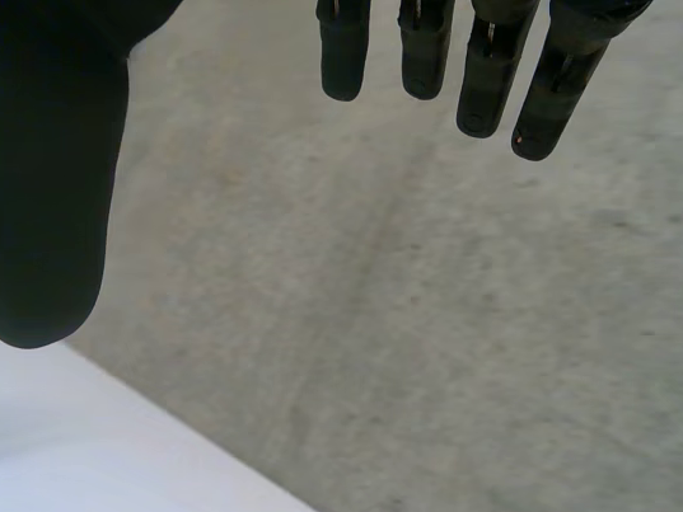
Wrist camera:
Looking at point 639,305 and point 136,399, the camera sits closer to point 639,305.
The distance from the camera to point 534,350 is 69.0cm.
Point 515,428 sits 68.6cm from the camera.
Between point 534,350 and point 645,464, the distance is 19.2cm.
